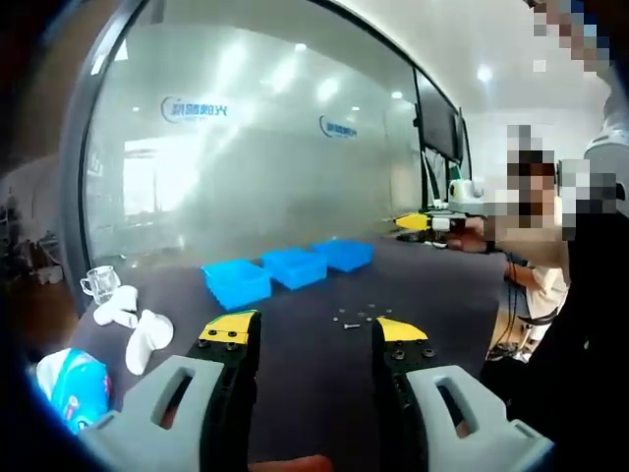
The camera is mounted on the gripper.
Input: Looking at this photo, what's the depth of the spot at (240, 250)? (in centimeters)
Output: 68.6
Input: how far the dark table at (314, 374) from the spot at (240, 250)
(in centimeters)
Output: 56.0
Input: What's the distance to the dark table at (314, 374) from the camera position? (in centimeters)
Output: 20.5
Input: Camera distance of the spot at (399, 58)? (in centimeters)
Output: 125.8
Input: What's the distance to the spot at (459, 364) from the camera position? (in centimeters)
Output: 17.6
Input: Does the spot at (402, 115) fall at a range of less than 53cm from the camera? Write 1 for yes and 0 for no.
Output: 0
